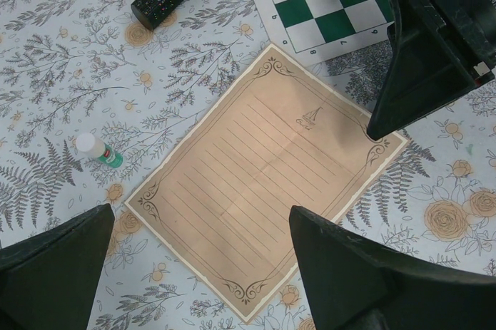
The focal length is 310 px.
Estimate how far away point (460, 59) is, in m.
0.231
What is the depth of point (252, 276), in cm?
31.4
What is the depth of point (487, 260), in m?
0.294
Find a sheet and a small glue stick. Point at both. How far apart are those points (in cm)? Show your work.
Sheet: pixel (277, 152), depth ≈ 34.0 cm
Small glue stick: pixel (90, 145), depth ≈ 28.3 cm
Offset across the image ≈ 18.7 cm
Depth offset = 34.0 − 28.3 = 5.7 cm
Straight-line distance = √(offset across the image² + depth offset²) = √(18.7² + 5.7²) = 19.5 cm
